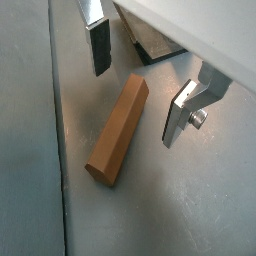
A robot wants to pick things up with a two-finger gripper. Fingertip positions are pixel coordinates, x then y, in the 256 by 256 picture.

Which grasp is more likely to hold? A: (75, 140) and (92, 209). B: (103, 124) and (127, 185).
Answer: B

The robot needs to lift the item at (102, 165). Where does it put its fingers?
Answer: [[102, 124], [145, 142]]

